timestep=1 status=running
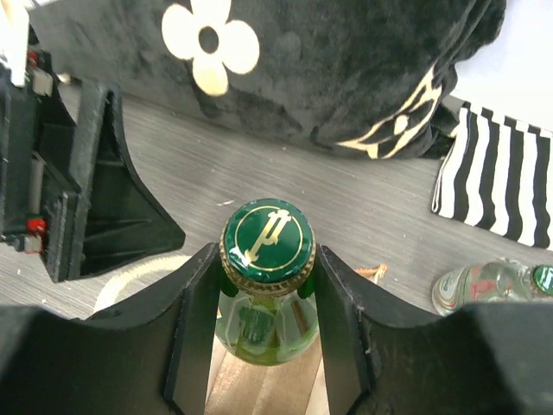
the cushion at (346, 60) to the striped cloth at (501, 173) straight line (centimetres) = 32.9
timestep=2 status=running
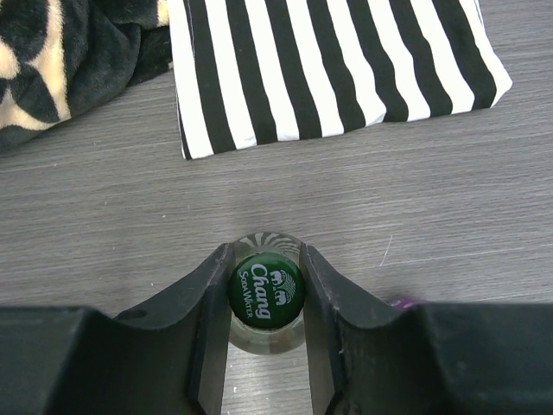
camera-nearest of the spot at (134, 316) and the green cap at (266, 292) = spot at (134, 316)
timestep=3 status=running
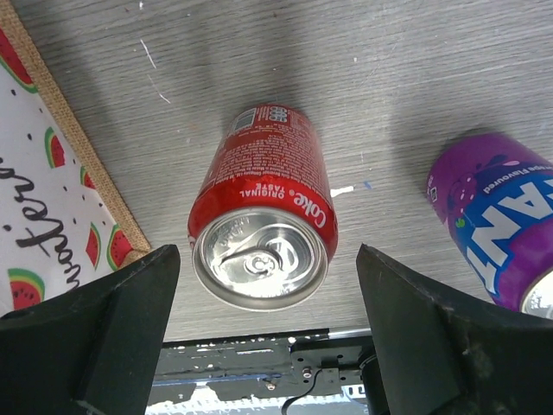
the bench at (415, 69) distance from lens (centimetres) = 19.9
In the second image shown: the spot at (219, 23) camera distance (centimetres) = 30.6
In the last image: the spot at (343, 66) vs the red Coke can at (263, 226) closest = red Coke can at (263, 226)
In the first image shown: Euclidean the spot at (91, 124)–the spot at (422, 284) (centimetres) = 43.3
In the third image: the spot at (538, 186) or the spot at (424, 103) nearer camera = spot at (538, 186)
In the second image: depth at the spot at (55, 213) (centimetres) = 29.4
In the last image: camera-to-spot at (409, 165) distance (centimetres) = 23.3
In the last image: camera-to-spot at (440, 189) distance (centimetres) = 21.0
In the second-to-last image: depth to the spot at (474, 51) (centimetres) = 29.2
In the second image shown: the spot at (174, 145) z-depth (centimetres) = 30.2
